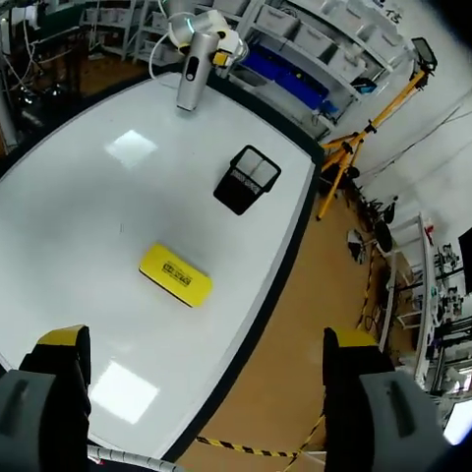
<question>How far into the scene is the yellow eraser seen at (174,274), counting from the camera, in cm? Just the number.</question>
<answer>30</answer>
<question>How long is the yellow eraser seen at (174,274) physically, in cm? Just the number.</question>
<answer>11</answer>
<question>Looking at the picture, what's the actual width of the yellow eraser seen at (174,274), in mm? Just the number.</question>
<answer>50</answer>
